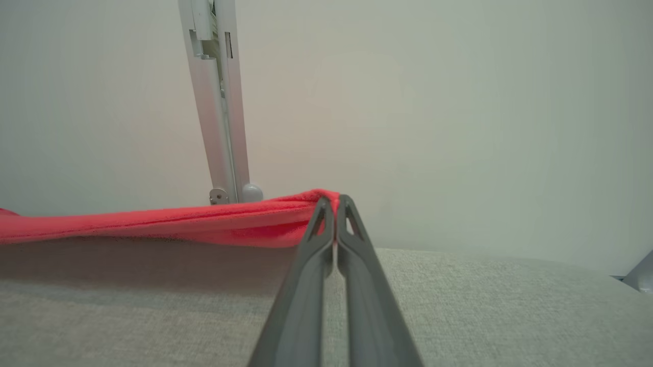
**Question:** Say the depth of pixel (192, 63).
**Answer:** 0.382 m.

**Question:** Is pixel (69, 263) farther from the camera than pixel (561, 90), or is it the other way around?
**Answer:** Pixel (561, 90), it's more distant.

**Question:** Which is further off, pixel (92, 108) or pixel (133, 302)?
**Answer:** Probably pixel (92, 108).

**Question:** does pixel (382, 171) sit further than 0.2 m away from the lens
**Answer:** Yep

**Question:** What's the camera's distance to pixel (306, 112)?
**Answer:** Approximately 0.424 m.

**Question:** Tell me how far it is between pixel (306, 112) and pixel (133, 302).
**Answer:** That's roughly 0.343 m.

